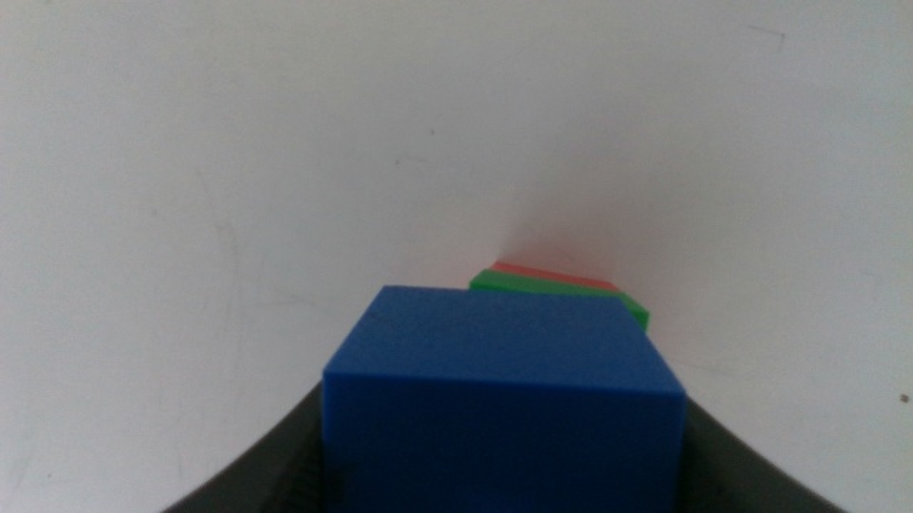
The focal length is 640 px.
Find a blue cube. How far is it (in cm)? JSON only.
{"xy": [505, 392], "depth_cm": 9.5}
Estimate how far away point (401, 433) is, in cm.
9.6
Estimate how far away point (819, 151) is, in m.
0.262
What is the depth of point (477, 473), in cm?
9.7
